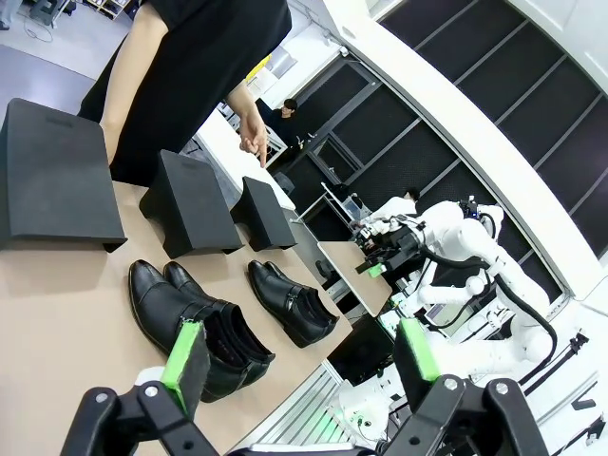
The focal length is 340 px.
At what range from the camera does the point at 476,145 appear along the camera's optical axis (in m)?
3.853

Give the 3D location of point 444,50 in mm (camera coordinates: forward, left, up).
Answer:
(3942, -1902, 2466)

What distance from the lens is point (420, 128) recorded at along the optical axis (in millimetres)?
4389

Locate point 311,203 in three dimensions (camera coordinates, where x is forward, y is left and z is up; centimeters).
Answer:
(498.5, -11.0, 42.6)

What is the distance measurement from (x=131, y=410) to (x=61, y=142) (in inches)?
20.75

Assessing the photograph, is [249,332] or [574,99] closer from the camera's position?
[249,332]

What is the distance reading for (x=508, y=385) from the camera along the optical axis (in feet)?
0.330

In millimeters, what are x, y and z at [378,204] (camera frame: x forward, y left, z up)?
(4648, -1031, 391)

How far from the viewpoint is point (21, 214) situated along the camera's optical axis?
1.127 feet

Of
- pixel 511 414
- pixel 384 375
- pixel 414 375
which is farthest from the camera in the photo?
pixel 384 375

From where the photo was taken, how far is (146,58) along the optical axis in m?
0.600

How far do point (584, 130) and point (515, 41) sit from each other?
59.22 inches

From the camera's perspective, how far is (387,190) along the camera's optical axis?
15.092ft

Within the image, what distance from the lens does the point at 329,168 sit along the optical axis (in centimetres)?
482.6

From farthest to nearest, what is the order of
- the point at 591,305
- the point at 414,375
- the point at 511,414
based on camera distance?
the point at 591,305, the point at 414,375, the point at 511,414

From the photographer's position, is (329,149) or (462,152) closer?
(462,152)

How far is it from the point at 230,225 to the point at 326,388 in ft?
2.056

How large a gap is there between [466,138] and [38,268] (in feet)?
14.618

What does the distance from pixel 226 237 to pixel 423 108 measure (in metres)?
4.157

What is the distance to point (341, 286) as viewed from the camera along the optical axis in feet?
7.312

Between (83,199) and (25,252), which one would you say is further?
(83,199)

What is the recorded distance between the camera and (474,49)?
376.1 centimetres

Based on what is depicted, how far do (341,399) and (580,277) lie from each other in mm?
3909
